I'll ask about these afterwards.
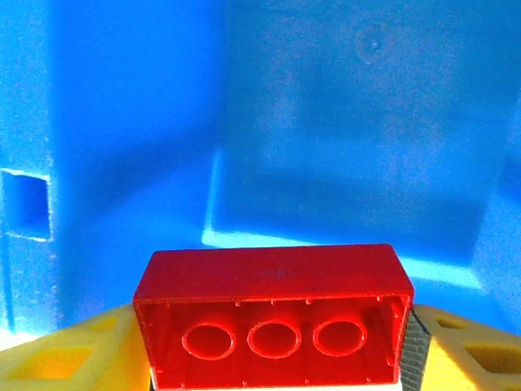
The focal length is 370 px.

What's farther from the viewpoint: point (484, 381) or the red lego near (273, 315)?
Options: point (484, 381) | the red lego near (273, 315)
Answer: the red lego near (273, 315)
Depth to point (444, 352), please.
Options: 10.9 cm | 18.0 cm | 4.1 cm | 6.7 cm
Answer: 6.7 cm
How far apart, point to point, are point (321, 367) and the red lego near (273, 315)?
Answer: 2.1 cm.
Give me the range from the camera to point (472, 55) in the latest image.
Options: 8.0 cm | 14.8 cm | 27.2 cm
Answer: 14.8 cm
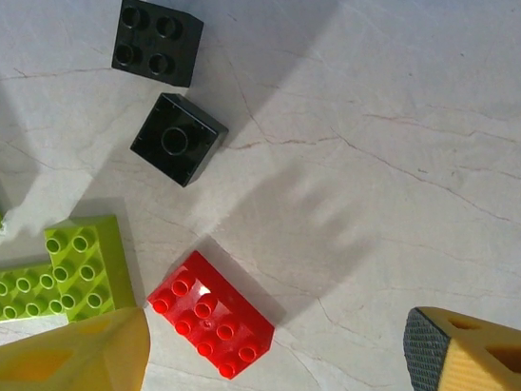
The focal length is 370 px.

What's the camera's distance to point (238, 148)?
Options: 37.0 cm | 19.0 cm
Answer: 19.0 cm
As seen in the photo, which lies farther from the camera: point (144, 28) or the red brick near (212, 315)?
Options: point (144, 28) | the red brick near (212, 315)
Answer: the red brick near (212, 315)
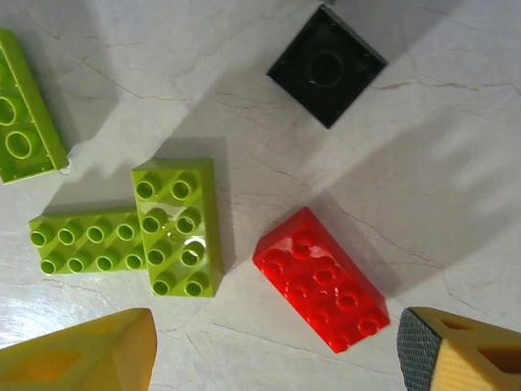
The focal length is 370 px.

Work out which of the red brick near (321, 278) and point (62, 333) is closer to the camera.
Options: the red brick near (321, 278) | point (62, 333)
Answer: point (62, 333)
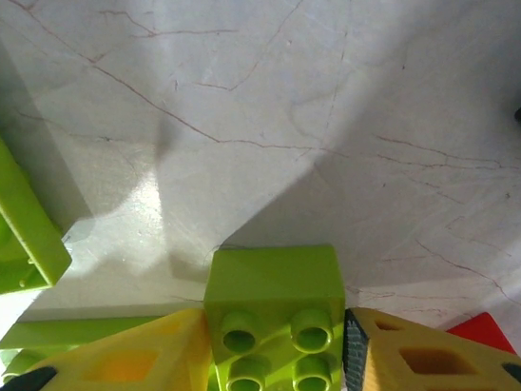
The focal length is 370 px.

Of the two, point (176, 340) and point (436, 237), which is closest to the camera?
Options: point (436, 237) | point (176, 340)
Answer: point (176, 340)
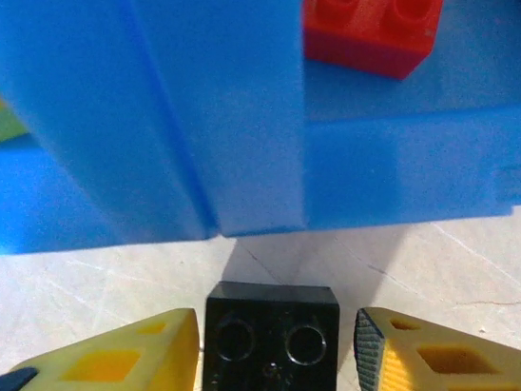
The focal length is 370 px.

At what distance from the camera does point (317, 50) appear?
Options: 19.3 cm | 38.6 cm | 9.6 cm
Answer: 9.6 cm
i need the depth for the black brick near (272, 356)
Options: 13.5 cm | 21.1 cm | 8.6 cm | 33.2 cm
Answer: 8.6 cm
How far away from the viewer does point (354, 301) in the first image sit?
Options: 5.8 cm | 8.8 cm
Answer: 8.8 cm
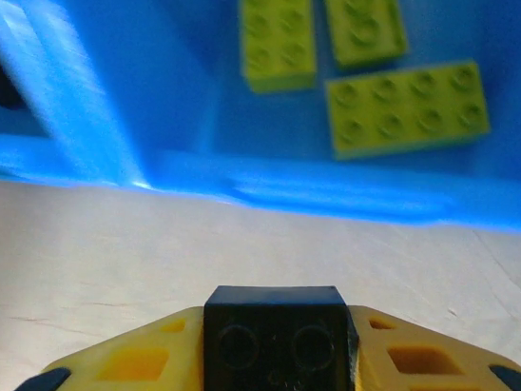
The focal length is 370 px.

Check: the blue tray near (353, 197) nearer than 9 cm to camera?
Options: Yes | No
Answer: No
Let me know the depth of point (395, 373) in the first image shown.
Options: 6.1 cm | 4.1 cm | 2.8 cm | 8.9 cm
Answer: 8.9 cm
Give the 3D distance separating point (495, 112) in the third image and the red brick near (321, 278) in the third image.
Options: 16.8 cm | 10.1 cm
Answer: 10.1 cm
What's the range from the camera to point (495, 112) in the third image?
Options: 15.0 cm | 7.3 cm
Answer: 15.0 cm
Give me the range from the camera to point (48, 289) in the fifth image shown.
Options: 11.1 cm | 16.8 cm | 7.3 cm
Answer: 11.1 cm
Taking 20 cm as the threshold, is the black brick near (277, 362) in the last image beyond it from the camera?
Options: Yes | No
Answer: No
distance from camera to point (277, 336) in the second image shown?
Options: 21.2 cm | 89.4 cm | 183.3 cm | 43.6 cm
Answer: 21.2 cm
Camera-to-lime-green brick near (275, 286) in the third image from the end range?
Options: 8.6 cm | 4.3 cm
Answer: 8.6 cm
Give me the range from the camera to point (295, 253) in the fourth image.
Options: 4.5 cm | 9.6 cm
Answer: 9.6 cm
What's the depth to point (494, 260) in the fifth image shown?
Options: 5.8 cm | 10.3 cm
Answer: 10.3 cm
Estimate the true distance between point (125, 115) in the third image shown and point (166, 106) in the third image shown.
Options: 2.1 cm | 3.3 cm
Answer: 2.1 cm
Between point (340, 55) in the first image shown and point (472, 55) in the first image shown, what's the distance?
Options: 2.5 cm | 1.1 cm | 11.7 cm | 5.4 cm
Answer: 5.4 cm
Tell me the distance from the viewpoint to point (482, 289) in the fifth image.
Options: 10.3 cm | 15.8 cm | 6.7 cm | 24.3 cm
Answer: 10.3 cm
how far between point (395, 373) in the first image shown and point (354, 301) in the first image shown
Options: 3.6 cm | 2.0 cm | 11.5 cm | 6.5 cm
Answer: 2.0 cm
